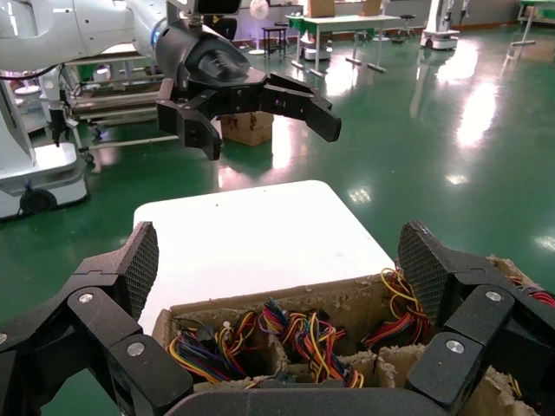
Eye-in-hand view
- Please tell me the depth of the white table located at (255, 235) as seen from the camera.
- 0.93 metres
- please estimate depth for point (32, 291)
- 1.68 metres
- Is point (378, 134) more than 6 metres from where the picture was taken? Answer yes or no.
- No
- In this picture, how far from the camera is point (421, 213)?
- 2.23 metres
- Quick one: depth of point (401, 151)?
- 2.92 metres
